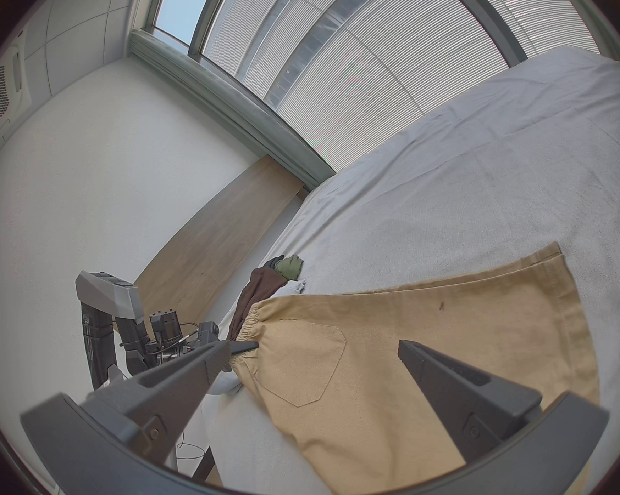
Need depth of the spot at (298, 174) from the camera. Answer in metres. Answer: about 1.374 m
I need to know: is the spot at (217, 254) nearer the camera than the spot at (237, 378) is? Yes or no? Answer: no
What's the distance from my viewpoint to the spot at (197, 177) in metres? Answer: about 1.044 m
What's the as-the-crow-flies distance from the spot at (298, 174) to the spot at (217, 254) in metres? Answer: about 0.847 m
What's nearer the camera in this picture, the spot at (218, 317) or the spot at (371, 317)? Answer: the spot at (371, 317)
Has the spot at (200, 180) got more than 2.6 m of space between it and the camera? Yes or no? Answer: no
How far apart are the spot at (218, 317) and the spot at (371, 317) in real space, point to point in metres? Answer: about 0.887 m
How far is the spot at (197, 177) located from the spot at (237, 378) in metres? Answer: about 1.169 m
